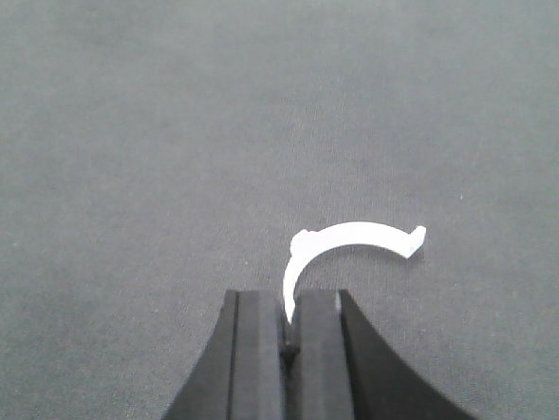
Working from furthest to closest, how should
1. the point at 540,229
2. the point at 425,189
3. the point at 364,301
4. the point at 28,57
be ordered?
the point at 28,57
the point at 425,189
the point at 540,229
the point at 364,301

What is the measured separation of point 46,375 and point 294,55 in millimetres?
440

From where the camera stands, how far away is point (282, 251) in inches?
15.61

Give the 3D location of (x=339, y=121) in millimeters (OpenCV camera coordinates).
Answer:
(64, -95, 500)

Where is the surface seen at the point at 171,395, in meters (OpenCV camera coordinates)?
(-0.073, 0.126, 0.325)

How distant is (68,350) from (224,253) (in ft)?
0.443

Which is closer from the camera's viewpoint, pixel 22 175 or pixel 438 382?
pixel 438 382

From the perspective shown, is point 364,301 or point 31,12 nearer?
point 364,301

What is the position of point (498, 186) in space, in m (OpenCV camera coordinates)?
(0.197, -0.021, 0.422)

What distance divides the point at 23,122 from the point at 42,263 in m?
0.214

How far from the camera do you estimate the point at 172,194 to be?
1.473 feet

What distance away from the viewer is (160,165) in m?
0.477

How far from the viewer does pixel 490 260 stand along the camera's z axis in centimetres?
37.3

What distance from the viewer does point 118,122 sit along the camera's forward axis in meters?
0.527

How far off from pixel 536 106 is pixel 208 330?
40.0cm

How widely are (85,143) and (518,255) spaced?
431mm

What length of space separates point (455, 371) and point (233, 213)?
22.0 cm

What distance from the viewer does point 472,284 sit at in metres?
0.361

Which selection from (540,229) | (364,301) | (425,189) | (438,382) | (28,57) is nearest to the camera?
(438,382)

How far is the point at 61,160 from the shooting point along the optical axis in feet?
1.611

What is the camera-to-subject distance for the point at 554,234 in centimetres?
38.5

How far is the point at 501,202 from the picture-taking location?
411mm

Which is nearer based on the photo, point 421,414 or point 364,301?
point 421,414
